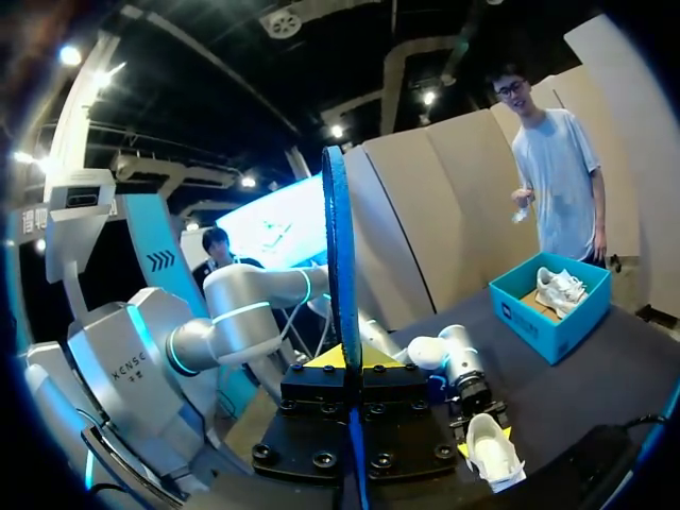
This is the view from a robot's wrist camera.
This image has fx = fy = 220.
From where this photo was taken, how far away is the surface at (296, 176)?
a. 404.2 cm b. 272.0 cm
a
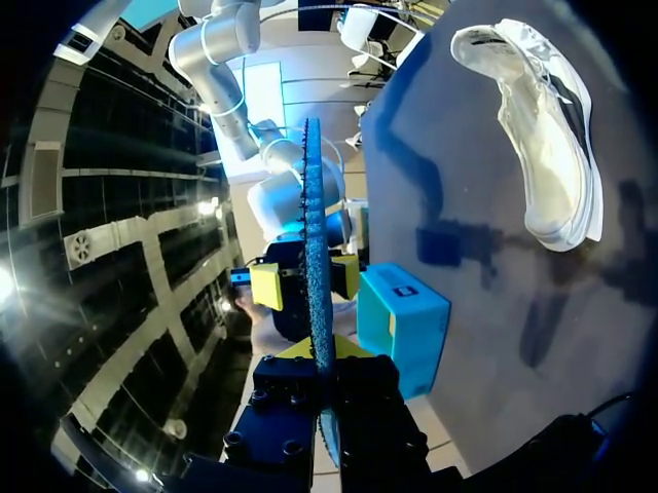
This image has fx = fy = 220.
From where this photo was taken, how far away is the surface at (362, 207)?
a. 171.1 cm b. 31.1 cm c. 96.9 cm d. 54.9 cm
a
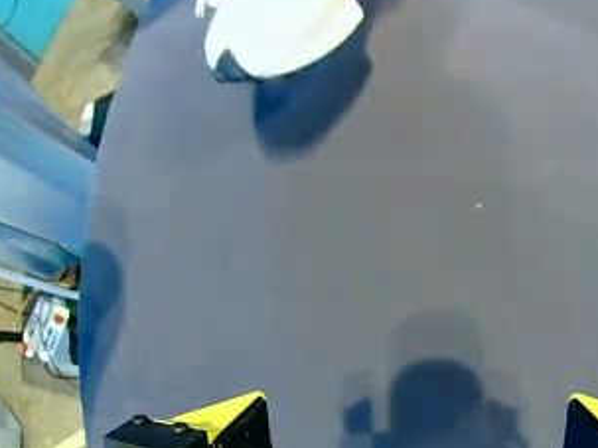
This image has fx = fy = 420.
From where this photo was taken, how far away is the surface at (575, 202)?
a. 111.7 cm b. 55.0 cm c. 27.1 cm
c
